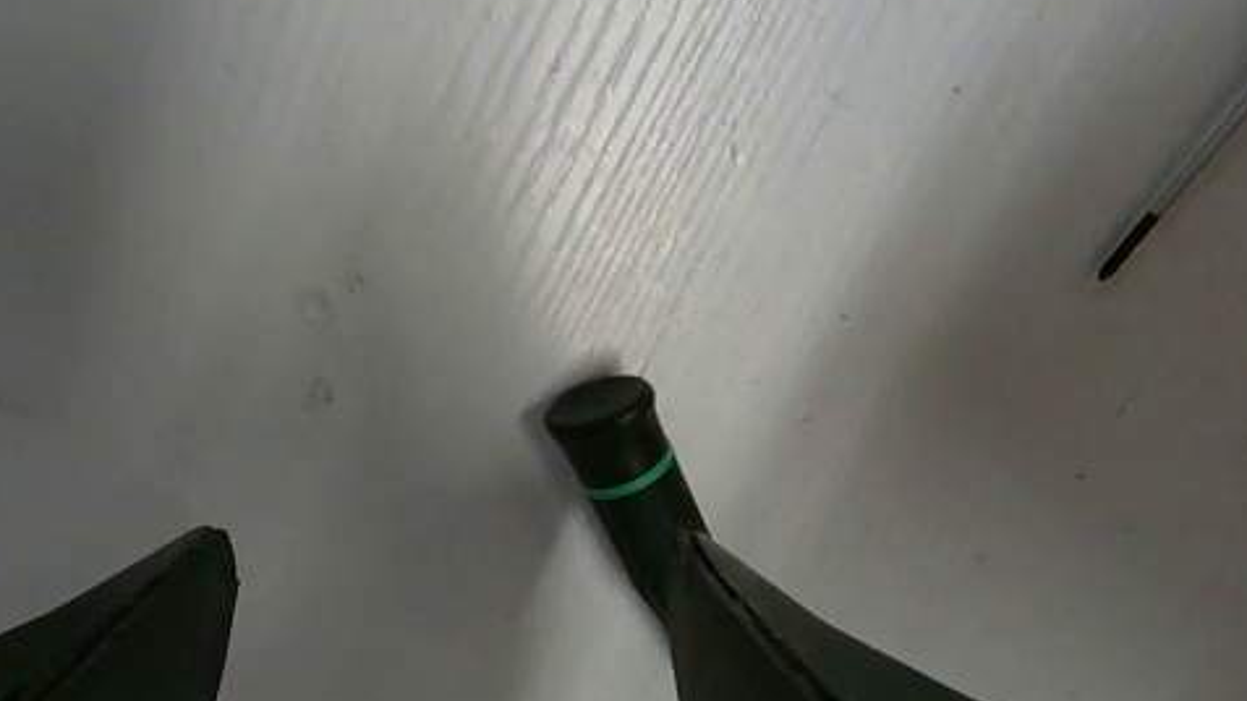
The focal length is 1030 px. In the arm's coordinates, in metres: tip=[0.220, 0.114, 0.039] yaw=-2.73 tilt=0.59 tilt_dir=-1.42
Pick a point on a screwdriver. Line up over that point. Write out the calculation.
Screwdriver: pixel (1196, 158)
Spot straight below the gripper: (425, 482)
Error right in the image ≈ 0.133 m
Error up in the image ≈ 0.054 m
Image right, in the arm's axes = (cos(yaw), sin(yaw)) = (cos(-2.73), sin(-2.73)) = (-0.916, -0.400)
Image up, in the arm's axes = (-sin(yaw), cos(yaw)) = (0.400, -0.916)
Move = error right * image right + error up * image up = 0.133 * (-0.916, -0.400) + 0.054 * (0.400, -0.916) = (-0.100, -0.103) m
New position = tip + move = (0.220, 0.114) + (-0.100, -0.103) = (0.120, 0.011) m
Distance to move = sqrt((-0.100)^2 + (-0.103)^2) = 0.144 m
Lined up to begin with (within 0.02 m)? 0.144 >= 0.02, so no
